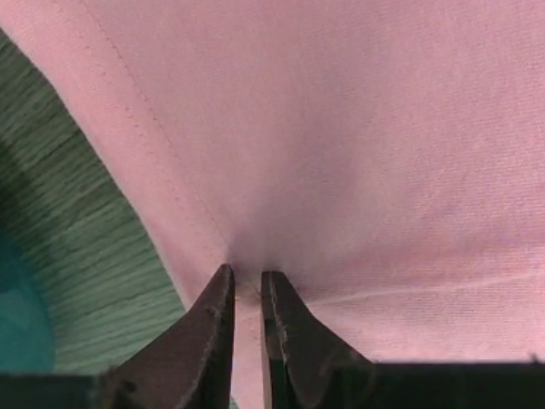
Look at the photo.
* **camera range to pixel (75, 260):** 18.6 cm
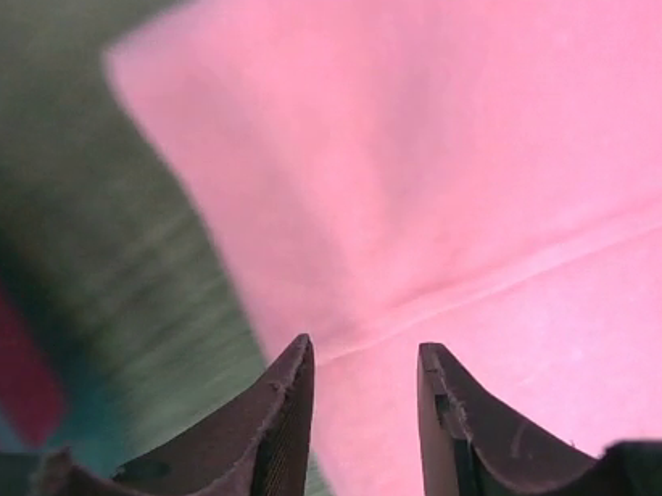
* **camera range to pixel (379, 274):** 21.6 cm
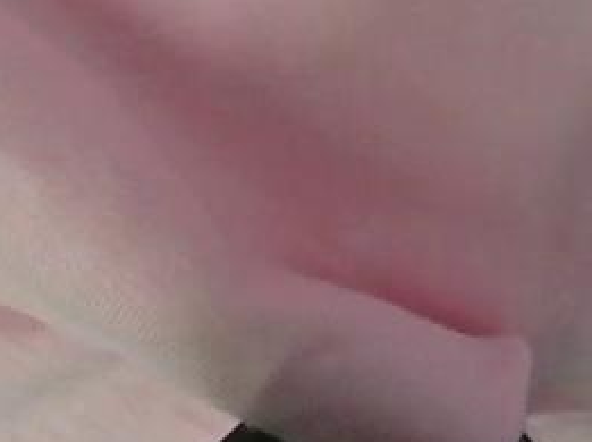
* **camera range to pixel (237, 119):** 13.2 cm
